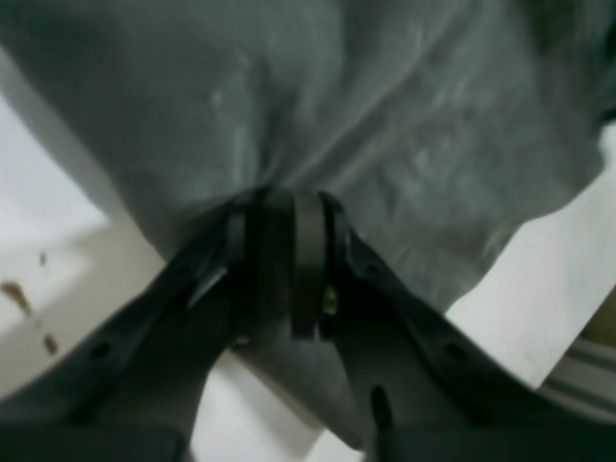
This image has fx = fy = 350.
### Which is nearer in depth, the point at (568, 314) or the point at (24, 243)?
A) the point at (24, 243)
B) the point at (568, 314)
A)

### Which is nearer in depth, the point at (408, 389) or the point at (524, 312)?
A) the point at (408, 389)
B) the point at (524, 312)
A)

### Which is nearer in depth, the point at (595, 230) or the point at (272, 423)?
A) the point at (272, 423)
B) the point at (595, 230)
A)

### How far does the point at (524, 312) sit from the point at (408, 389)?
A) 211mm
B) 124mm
A)

